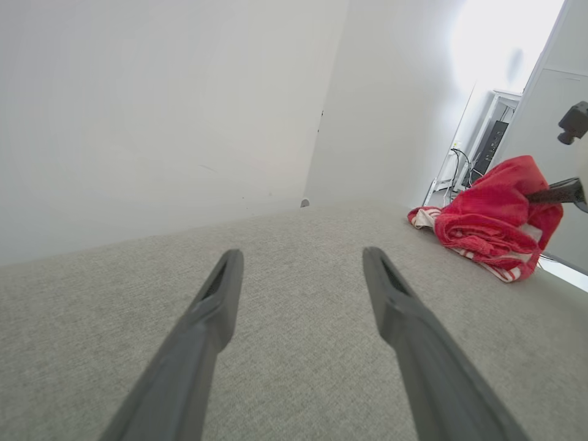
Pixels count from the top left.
From this vantage point, how far off is the garment near 489,224? A rough figure will do.
Approximately 15 inches.
is point 58,287 behind point 37,192 depth-wise
Nope.
Say which is more distant from the camera: point 523,248 or point 293,335.
Point 523,248.
Length of the straight line joining point 37,192 and the garment near 489,224? A rough figure will do.
Approximately 22 inches.
